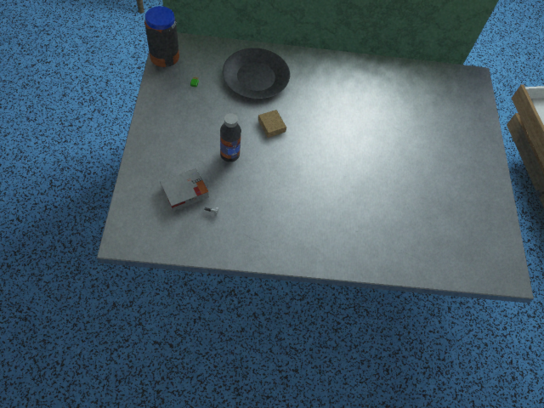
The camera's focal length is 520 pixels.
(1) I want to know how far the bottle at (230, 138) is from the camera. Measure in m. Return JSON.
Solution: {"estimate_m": 1.20}
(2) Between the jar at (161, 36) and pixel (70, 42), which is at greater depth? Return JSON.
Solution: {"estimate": "pixel (70, 42)"}
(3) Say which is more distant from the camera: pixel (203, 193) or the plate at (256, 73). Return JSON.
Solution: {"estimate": "plate at (256, 73)"}
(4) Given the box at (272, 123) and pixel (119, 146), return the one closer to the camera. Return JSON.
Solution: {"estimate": "box at (272, 123)"}
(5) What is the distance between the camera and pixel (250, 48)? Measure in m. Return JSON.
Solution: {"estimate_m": 1.45}
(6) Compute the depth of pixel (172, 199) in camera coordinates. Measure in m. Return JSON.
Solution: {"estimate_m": 1.19}
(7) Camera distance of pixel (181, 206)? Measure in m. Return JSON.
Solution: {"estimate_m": 1.20}
